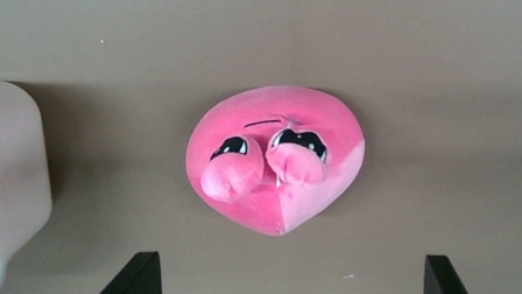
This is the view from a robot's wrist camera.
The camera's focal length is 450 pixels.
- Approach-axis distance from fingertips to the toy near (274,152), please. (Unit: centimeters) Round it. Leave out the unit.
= 21
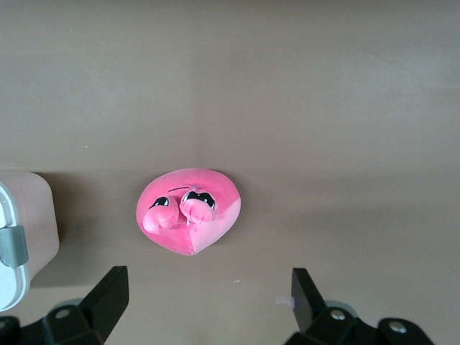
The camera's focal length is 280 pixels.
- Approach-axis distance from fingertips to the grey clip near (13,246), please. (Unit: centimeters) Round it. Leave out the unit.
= 26
